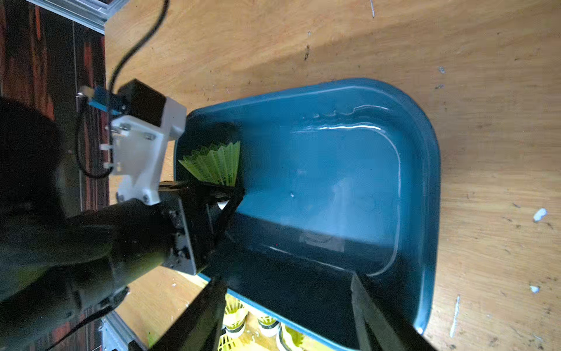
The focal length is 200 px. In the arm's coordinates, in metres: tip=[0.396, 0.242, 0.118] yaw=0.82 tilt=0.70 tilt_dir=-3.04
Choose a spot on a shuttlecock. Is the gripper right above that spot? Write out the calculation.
Shuttlecock: pixel (211, 163)
Where the gripper would land: (342, 230)
Gap right in the image ≈ -0.131 m
Gap up in the image ≈ 0.057 m
Image right, in the arm's axes = (cos(yaw), sin(yaw)) = (cos(0.82), sin(0.82)) = (0.682, 0.731)
Image up, in the arm's axes = (-sin(yaw), cos(yaw)) = (-0.731, 0.682)
Move = gap right × image right + gap up × image up = -0.131 × (0.682, 0.731) + 0.057 × (-0.731, 0.682) = (-0.131, -0.057) m
Target = tip + move = (0.396, 0.242) + (-0.131, -0.057) = (0.265, 0.185) m
Length of the move = √((-0.131)² + (-0.057)²) = 0.143 m
Lined up (within 0.02 m)? 0.143 ≥ 0.02, so no
